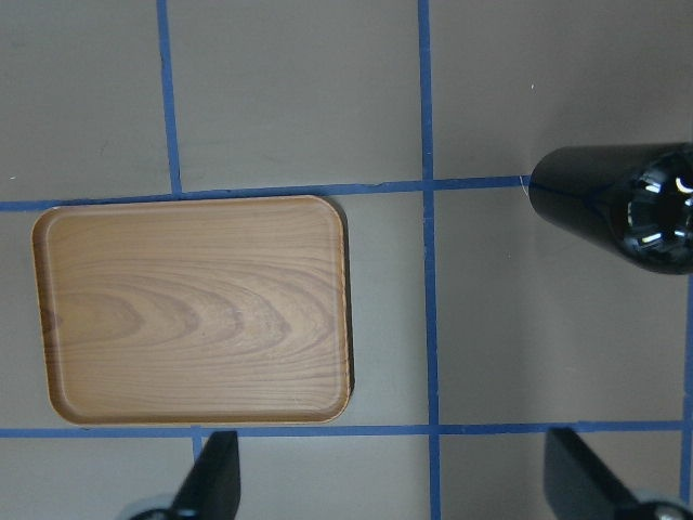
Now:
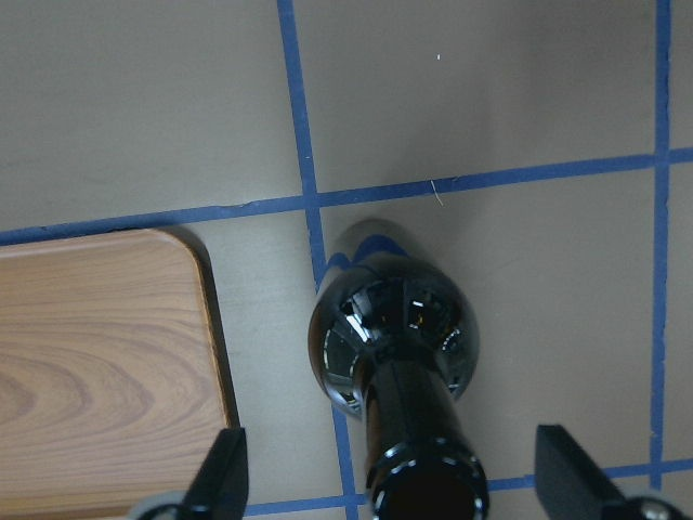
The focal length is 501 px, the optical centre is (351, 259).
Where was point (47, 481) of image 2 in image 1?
[196, 390]
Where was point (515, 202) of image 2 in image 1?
hidden
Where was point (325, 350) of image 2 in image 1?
moved
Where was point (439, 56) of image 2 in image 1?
[533, 86]
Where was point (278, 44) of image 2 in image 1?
[417, 71]
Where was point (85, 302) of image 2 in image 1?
[250, 249]
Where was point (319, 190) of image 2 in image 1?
[435, 177]
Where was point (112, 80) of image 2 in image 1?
[295, 89]
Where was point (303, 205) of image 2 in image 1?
[422, 187]
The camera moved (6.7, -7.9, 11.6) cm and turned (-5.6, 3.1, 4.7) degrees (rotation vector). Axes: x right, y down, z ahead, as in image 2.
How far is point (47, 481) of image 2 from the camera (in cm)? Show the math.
Same point in image 1: (196, 390)
Lens distortion: small
With the camera's turn undone = (196, 390) rotated by (5.6, -3.1, -4.7) degrees = (179, 354)
Parallax in x = 179 - 47 = 132 px
Pixels from centre = 179 - 351 = -172 px
Depth = (focal length * move right - pixels from centre * move ahead) / parallax = (501 * 6.7 - (-172) * 11.6) / 132 = (3356.7 - (-1995.2)) / 132 = 5351.9 / 132 = 40.5 cm
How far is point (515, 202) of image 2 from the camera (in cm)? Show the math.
Same point in image 1: hidden, so can't triangulate
Depth by eye: about 35.0 cm
